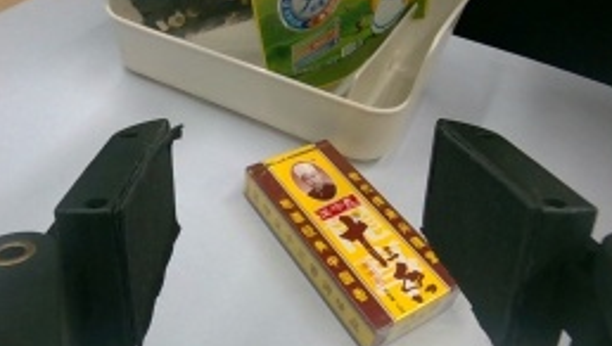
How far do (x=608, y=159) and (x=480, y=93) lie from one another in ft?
0.344

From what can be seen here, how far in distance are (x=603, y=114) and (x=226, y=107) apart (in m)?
0.308

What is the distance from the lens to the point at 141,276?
0.083 meters

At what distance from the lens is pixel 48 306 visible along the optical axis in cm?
6.1

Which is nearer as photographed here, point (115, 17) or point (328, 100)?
point (328, 100)

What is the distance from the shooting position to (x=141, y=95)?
36.7cm

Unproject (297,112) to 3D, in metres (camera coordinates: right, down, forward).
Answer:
(-0.006, -0.038, 0.331)

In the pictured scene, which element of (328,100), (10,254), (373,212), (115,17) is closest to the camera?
(10,254)

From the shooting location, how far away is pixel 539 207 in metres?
0.080

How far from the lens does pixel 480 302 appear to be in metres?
0.094

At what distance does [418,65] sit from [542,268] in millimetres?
330

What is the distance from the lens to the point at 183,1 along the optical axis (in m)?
0.357

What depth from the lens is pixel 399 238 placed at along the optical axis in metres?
0.275

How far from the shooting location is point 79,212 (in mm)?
74

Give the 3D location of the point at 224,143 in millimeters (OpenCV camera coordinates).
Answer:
(-55, -20, 342)

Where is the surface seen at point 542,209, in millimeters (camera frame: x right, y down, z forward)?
(35, 6, 79)

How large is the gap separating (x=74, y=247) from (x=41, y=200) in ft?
0.788

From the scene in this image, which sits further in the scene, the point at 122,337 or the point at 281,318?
the point at 281,318

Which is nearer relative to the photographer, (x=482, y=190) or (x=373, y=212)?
(x=482, y=190)

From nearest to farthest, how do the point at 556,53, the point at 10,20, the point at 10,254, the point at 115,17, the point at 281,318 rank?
the point at 10,254 < the point at 281,318 < the point at 115,17 < the point at 10,20 < the point at 556,53

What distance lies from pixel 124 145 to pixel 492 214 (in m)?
0.067

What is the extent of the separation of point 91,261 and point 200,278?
0.194 meters

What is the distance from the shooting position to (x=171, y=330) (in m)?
0.241
